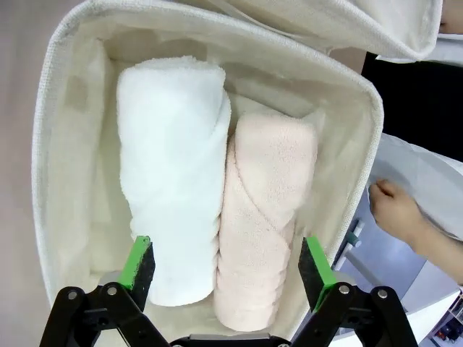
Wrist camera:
Question: Width of the white towel near x=174, y=111 greater than 0.03 meters? Format: JSON
Answer: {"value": true}

Question: What's nearer the camera in this picture, the pink towel near x=272, y=147 or the white towel near x=174, y=111? Format: JSON
Answer: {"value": "white towel"}

